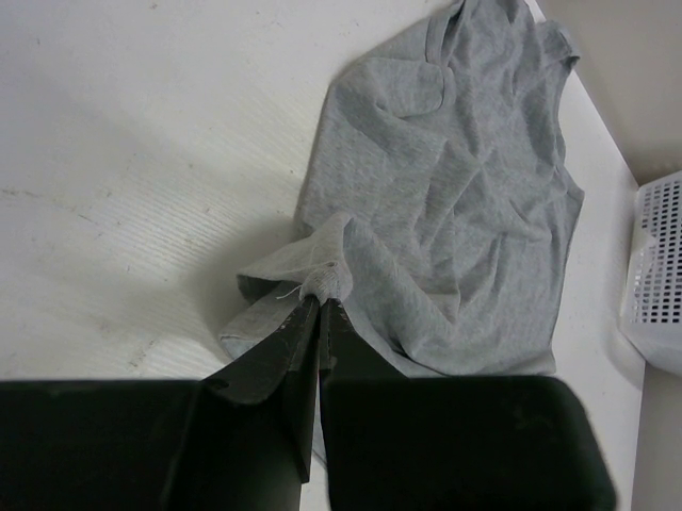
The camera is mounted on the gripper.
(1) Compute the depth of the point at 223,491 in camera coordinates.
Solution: Maybe 0.041m.
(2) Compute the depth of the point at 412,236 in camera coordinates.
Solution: Maybe 0.342m.
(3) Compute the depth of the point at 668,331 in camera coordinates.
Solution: Maybe 0.589m.
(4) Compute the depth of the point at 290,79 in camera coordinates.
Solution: Maybe 0.275m.
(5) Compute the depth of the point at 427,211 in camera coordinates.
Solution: Maybe 0.352m.
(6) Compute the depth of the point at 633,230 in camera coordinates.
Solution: Maybe 0.698m.
